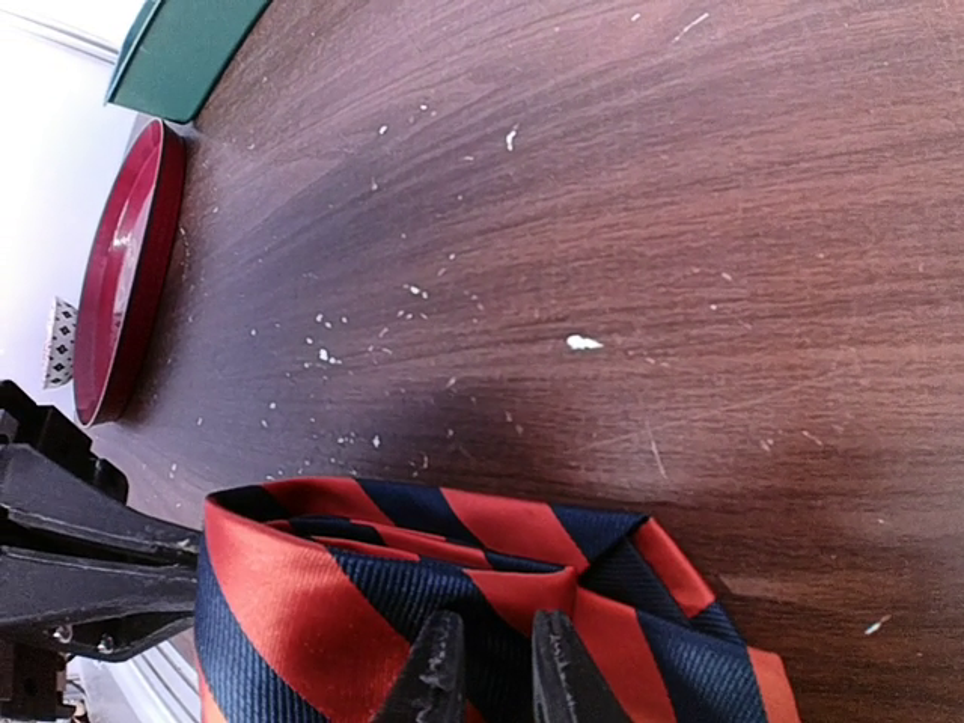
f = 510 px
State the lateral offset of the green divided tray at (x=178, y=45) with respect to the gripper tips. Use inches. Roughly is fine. About 10 in to the left.
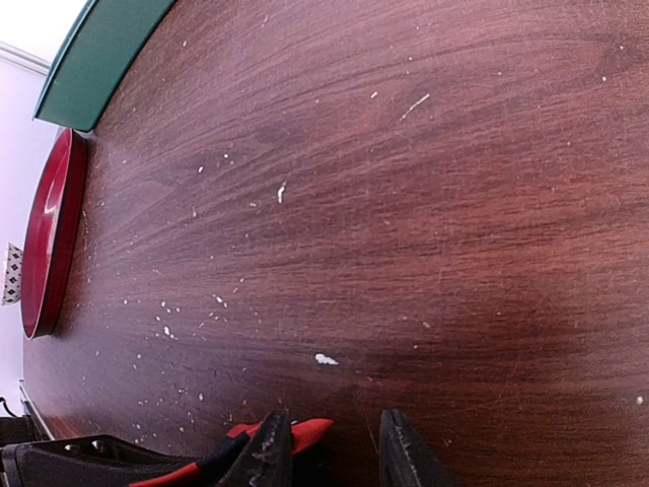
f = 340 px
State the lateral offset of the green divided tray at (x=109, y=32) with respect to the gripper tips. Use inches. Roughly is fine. About 9 in to the left.
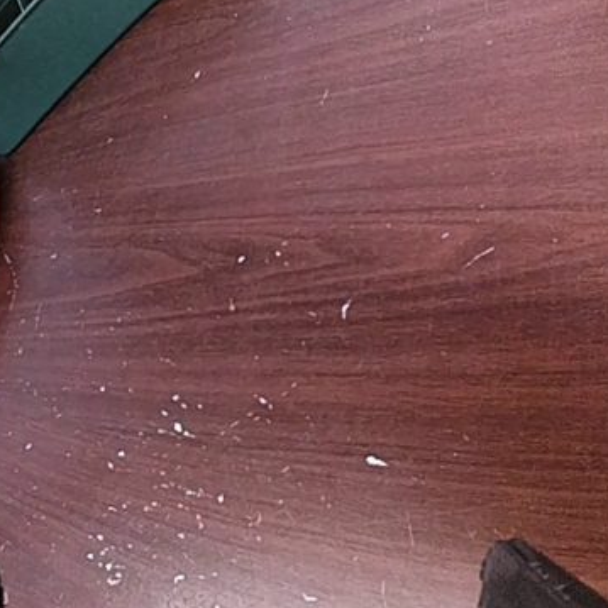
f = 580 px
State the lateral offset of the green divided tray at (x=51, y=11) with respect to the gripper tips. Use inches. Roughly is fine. About 6 in to the left.
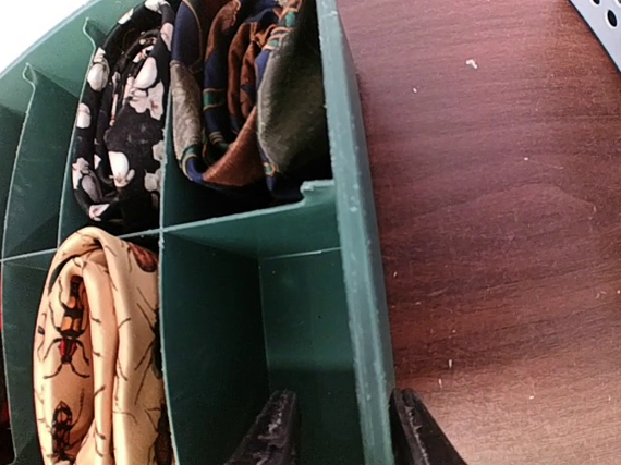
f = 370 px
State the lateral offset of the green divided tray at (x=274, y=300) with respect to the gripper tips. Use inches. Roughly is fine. About 1 in to the left.
